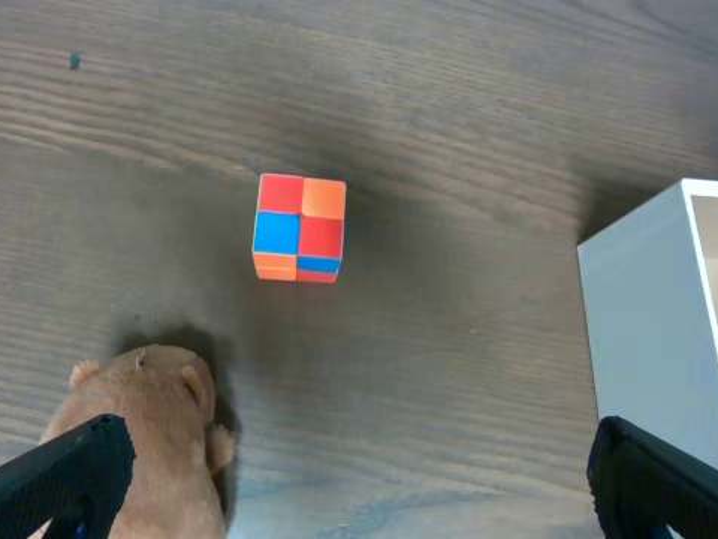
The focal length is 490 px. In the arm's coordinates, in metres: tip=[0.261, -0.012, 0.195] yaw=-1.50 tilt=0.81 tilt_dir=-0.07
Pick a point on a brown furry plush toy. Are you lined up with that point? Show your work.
Brown furry plush toy: at (151, 388)
Going straight down, the gripper lands at: (301, 441)
Offset right in the image ≈ -0.071 m
Offset up in the image ≈ 0.021 m
Image right, in the arm's axes = (cos(yaw), sin(yaw)) = (cos(-1.50), sin(-1.50)) = (0.071, -0.997)
Image up, in the arm's axes = (-sin(yaw), cos(yaw)) = (0.997, 0.071)
Move = offset right × image right + offset up × image up = -0.071 × (0.071, -0.997) + 0.021 × (0.997, 0.071) = (0.016, 0.072) m
Target = tip + move = (0.261, -0.012) + (0.016, 0.072) = (0.277, 0.060) m
Length of the move = √(0.016² + 0.072²) = 0.074 m
Lined up (within 0.02 m)? 0.074 ≥ 0.02, so no
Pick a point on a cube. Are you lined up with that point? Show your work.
Cube: at (301, 202)
Going straight down, the gripper lands at: (301, 441)
Offset right in the image ≈ -0.008 m
Offset up in the image ≈ 0.128 m
Image right, in the arm's axes = (cos(yaw), sin(yaw)) = (cos(-1.50), sin(-1.50)) = (0.071, -0.997)
Image up, in the arm's axes = (-sin(yaw), cos(yaw)) = (0.997, 0.071)
Move = offset right × image right + offset up × image up = -0.008 × (0.071, -0.997) + 0.128 × (0.997, 0.071) = (0.127, 0.017) m
Target = tip + move = (0.261, -0.012) + (0.127, 0.017) = (0.388, 0.005) m
Length of the move = √(0.127² + 0.017²) = 0.128 m
Lined up (within 0.02 m)? 0.128 ≥ 0.02, so no
